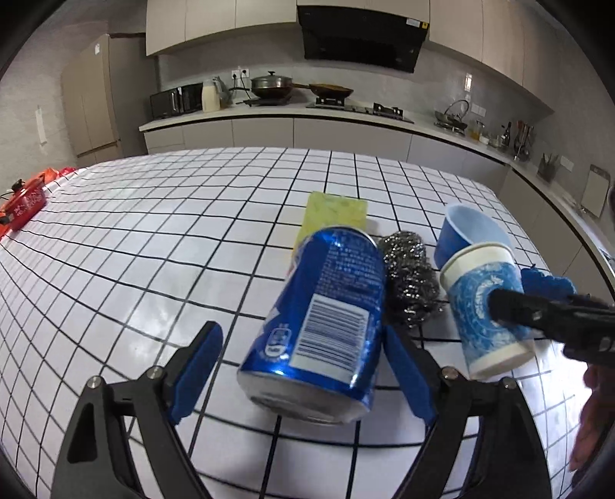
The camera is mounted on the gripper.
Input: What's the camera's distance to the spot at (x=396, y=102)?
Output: Roughly 146.0 cm.
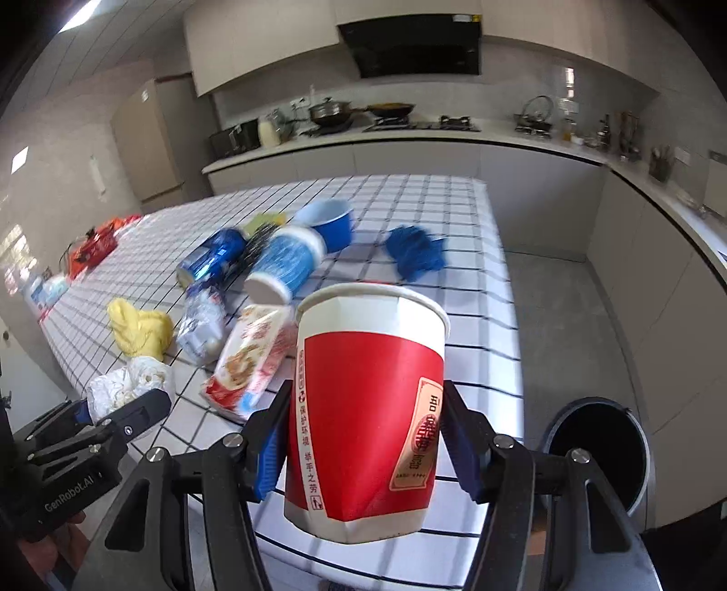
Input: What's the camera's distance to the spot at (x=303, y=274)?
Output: Roughly 28.7 cm.
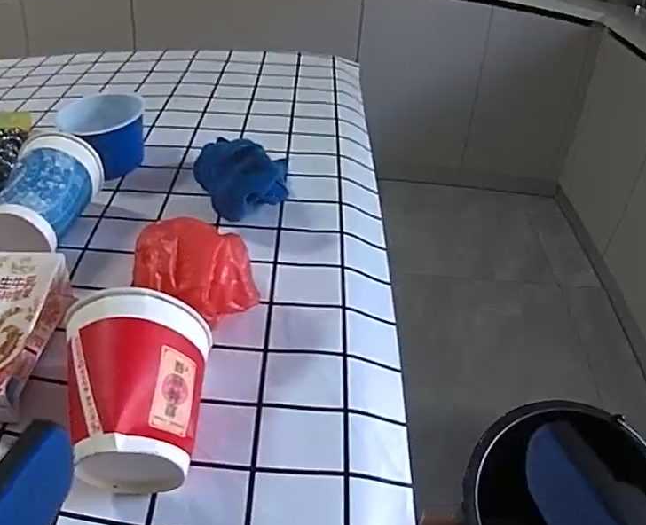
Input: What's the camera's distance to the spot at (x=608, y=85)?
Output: Roughly 158.6 cm.
